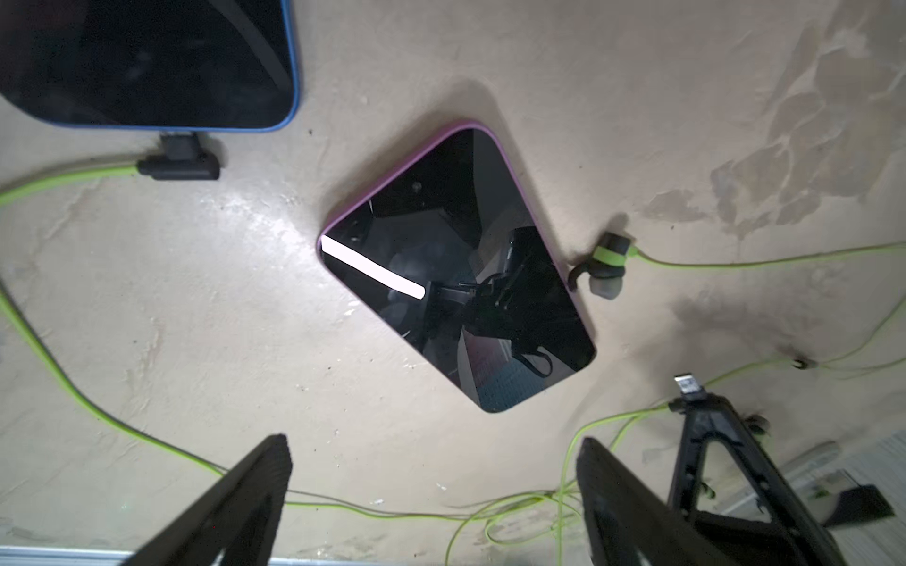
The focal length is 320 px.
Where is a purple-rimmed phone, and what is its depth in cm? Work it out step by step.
Location: (457, 264)
Edge pixels: (404, 340), (537, 217)
Apparent size = √((537 − 404)² + (340 − 217)²) = 181 px
Actual size ≈ 7.6 cm
Distance = focal length × actual size ÷ apparent size = 320 × 7.6 ÷ 181 = 13.4 cm
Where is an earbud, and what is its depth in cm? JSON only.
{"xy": [608, 264], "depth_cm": 13.8}
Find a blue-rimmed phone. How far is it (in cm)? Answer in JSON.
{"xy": [146, 62], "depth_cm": 7.8}
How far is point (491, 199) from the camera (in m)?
0.113
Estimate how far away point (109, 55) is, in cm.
7.6
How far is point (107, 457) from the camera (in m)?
0.161
